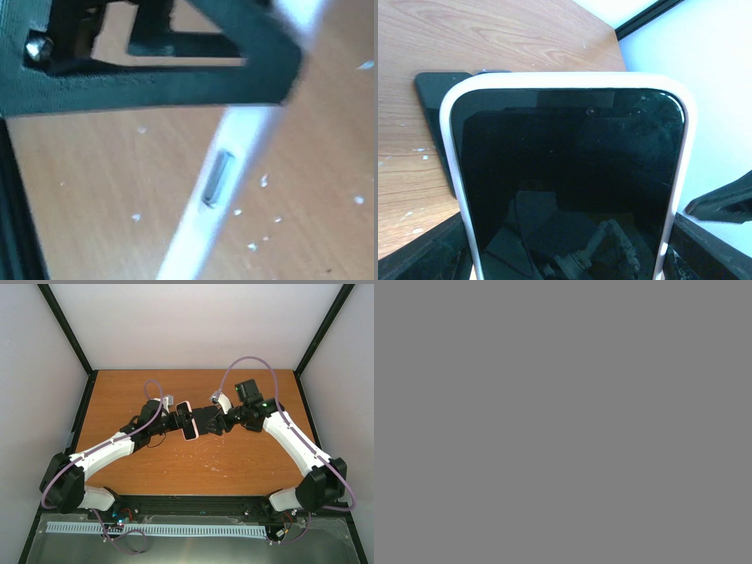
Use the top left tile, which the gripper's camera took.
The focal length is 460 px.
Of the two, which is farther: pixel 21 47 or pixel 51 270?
pixel 51 270

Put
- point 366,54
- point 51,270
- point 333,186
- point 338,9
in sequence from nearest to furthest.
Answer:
point 333,186 < point 366,54 < point 338,9 < point 51,270

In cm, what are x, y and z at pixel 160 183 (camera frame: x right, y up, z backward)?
(-2.1, -3.8, -38.9)

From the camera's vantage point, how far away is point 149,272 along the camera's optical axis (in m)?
0.360

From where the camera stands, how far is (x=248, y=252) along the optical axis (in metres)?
0.329

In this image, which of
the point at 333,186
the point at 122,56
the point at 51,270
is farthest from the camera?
the point at 122,56

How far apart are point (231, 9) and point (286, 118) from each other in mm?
255

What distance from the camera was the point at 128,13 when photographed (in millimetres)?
495

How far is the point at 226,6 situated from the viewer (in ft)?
0.372

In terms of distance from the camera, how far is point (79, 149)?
448mm

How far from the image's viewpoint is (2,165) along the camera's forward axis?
48.6 cm

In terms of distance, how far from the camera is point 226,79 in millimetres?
119

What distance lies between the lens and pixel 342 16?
0.374 metres

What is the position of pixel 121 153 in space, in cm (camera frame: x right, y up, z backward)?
(-5.9, -1.3, -42.2)

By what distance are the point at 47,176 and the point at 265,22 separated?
378 millimetres

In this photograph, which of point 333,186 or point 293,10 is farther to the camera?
point 333,186

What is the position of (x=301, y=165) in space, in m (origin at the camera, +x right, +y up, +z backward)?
(0.087, -0.019, -0.337)

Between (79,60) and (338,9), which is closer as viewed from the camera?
(79,60)

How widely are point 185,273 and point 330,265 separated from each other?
7.13 inches

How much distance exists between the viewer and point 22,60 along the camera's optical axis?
11.9 centimetres

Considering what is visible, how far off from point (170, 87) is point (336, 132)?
244mm

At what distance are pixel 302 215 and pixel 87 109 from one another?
0.774 ft

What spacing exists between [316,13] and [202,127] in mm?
279
